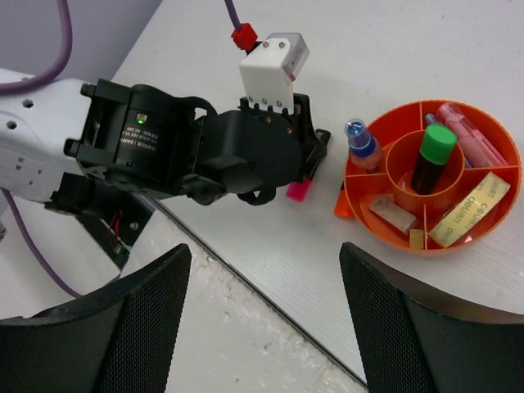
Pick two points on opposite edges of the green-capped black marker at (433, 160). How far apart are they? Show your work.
Physical size ~ 2.4 cm
Endpoints: (418, 155), (445, 164)
Size in pixels = sqrt((445 - 418)**2 + (164 - 155)**2) = 28 px
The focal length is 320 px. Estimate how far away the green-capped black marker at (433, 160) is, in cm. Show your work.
Depth = focal length * physical size / size in pixels = 320 * 2.4 / 28 = 27.4 cm
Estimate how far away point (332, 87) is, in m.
0.470
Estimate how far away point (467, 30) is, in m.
0.407
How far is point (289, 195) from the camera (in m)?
0.447
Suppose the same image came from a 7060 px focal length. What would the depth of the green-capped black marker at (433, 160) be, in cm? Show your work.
Depth = focal length * physical size / size in pixels = 7060 * 2.4 / 28 = 605.1 cm
